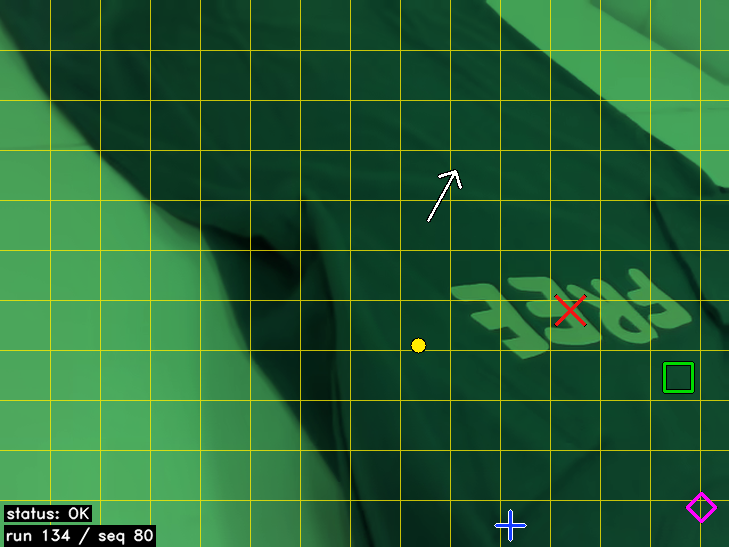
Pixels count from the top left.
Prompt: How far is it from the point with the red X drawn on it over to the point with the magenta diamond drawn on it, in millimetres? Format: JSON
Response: {"result_mm": 119}

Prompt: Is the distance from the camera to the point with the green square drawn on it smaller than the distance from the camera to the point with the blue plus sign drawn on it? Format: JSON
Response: {"result": false}

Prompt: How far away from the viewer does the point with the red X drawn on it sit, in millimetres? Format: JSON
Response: {"result_mm": 377}

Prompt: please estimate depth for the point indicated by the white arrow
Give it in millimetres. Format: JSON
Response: {"result_mm": 466}

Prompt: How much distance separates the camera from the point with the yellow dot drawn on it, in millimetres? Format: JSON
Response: {"result_mm": 318}

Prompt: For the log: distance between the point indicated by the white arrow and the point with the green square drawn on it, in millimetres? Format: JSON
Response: {"result_mm": 191}

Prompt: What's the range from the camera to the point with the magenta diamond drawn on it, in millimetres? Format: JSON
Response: {"result_mm": 291}

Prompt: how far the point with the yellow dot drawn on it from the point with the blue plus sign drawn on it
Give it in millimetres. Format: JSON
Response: {"result_mm": 90}

